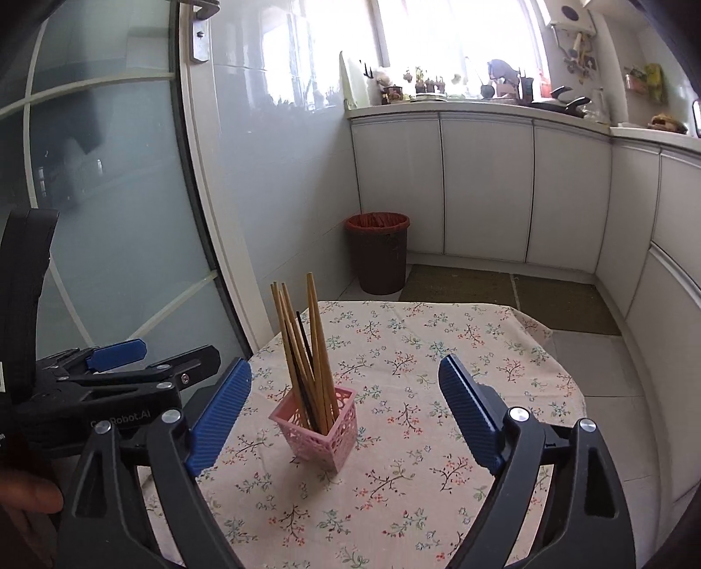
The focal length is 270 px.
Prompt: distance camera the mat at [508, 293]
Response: 100.5 cm

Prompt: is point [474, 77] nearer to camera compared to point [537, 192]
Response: nope

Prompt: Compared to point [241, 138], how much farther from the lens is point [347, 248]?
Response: 62.5 cm

